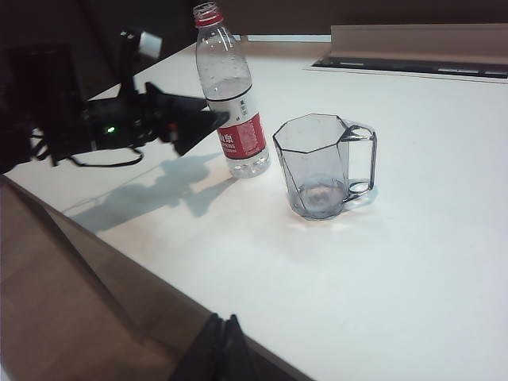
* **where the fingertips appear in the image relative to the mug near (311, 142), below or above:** below
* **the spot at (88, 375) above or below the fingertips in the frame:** below
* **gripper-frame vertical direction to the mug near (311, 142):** down
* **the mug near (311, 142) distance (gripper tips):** 0.349 m
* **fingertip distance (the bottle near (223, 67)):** 0.378 m
